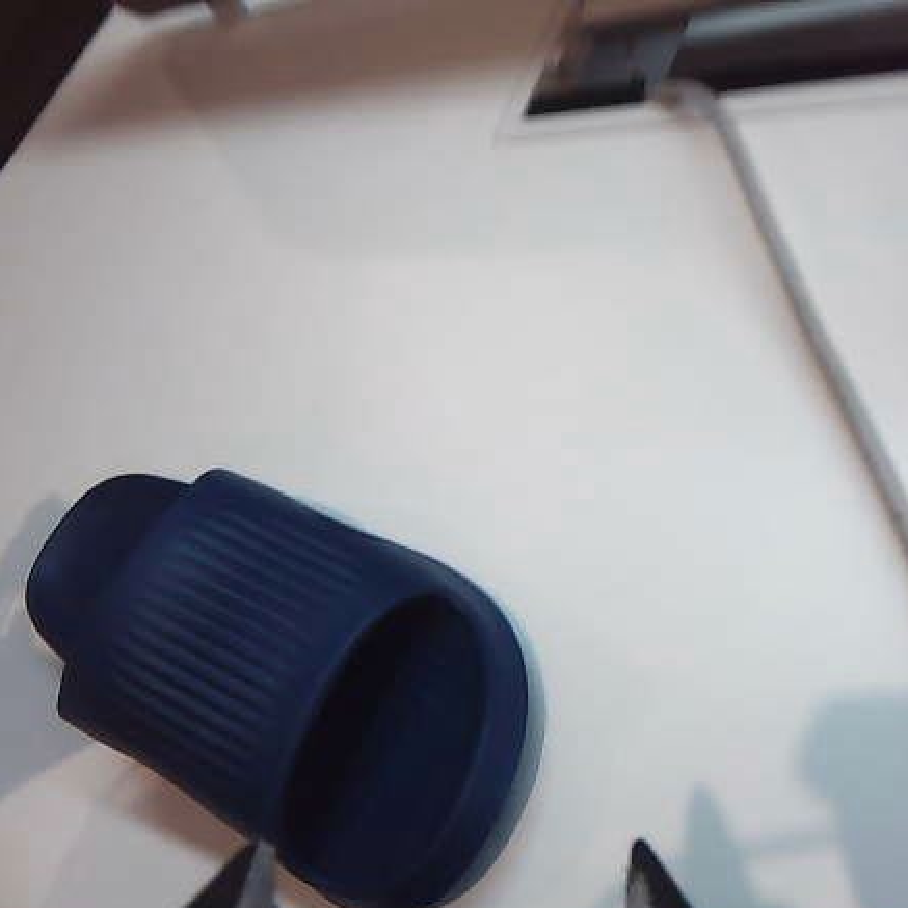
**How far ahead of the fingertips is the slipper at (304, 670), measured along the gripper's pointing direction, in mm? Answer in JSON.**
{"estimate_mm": 156}

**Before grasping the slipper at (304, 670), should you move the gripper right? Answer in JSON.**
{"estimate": false}

